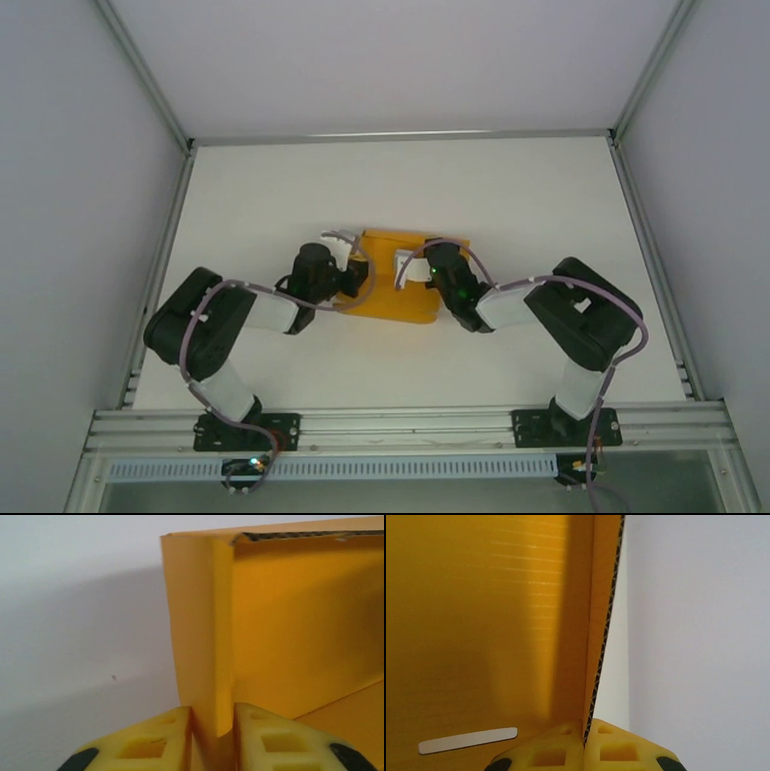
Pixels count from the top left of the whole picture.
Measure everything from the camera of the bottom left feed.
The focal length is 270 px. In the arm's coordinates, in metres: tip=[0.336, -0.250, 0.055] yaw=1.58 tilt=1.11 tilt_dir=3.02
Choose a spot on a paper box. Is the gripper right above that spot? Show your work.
Paper box: at (314, 636)
Where the gripper would land: (209, 720)
Gap right in the picture ≈ 0.067 m
Gap up in the picture ≈ 0.056 m
Picture right, in the arm's axes = (cos(yaw), sin(yaw)) = (cos(1.58), sin(1.58)) = (-0.009, 1.000)
Picture up, in the arm's axes = (-sin(yaw), cos(yaw)) = (-1.000, -0.009)
Move = gap right × picture right + gap up × picture up = 0.067 × (-0.009, 1.000) + 0.056 × (-1.000, -0.009) = (-0.057, 0.066) m
New position = tip + move = (0.336, -0.250) + (-0.057, 0.066) = (0.279, -0.184) m
Length of the move = √((-0.057)² + 0.066²) = 0.087 m
Lined up (within 0.02 m)? 0.087 ≥ 0.02, so no
